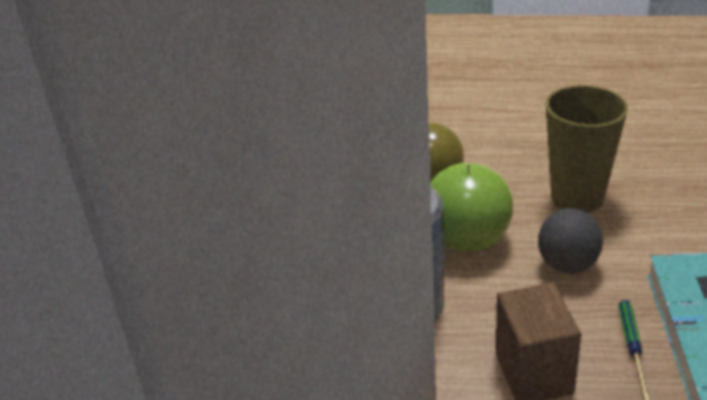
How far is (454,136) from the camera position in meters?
0.793

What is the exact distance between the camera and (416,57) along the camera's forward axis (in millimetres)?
430

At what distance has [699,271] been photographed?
66.1 cm

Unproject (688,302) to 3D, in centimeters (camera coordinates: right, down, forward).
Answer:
(26.8, 8.3, 63.4)

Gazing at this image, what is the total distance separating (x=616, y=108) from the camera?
0.744 meters

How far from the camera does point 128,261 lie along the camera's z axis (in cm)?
25.0

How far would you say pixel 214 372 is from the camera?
30.7 centimetres

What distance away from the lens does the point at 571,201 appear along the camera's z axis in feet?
2.510

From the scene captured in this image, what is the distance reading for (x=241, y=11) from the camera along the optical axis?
10.77 inches

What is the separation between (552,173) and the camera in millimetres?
764
